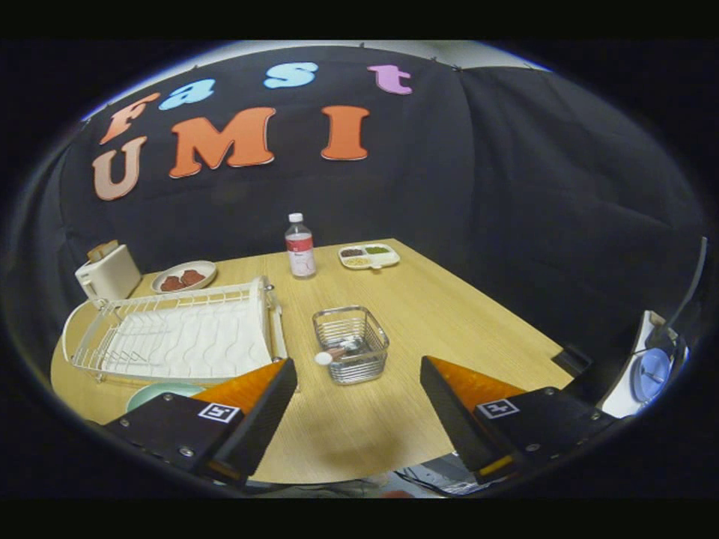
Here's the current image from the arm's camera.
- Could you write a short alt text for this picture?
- A fisheye view of two gripper fingers over a table with a dish rack, a wire basket, a bottle and food, in front of a black curtain with colorful letters.
- From where the camera sits, does the white divided tray at (369, 256) lie nearer than the light wooden table at (433, 329)?
- no
- The shallow dish at (184, 276) nearer to the lens than the spot at pixel (414, 99)?
- yes
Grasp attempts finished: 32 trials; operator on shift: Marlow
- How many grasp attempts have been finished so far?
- 32 trials
- Which one is more distant from the lens: the spot at pixel (418, 394) or the spot at pixel (195, 200)?
- the spot at pixel (195, 200)
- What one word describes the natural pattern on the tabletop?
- Woodgrain
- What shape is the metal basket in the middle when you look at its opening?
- Its opening is roughly square with rounded corners.
- Give me the range from the camera to the spot at pixel (518, 323).
- 366 millimetres
